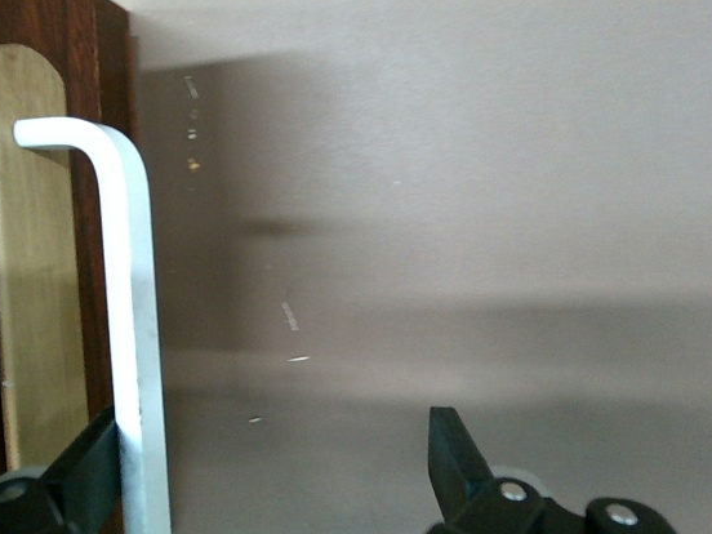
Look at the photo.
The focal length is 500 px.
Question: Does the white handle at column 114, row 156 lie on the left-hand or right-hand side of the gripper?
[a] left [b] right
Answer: [a]

